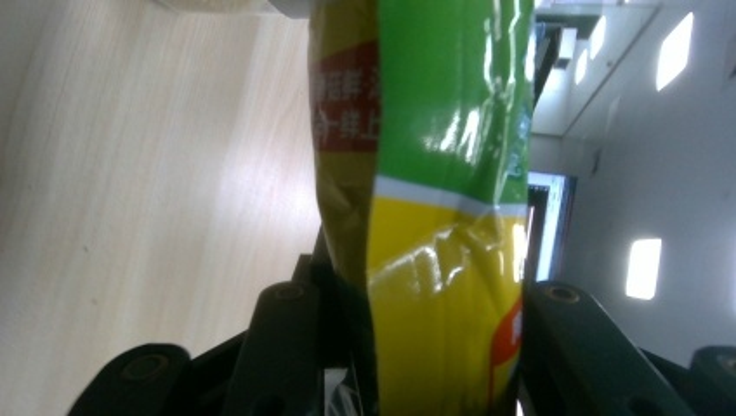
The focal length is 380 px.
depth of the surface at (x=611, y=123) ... 348 cm
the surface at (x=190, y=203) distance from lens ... 24 cm
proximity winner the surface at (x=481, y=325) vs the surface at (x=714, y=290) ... the surface at (x=481, y=325)
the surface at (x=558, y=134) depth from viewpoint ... 369 cm
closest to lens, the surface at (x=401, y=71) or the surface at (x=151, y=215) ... the surface at (x=401, y=71)
